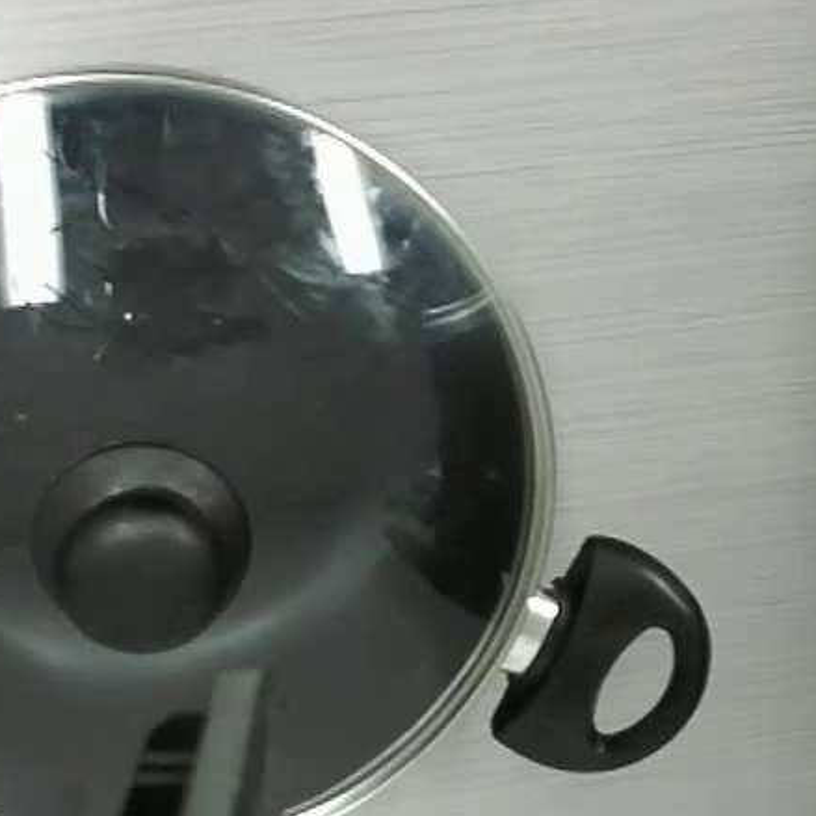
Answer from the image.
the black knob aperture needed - 0.055 m
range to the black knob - 0.357 m
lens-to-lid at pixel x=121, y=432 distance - 0.377 m
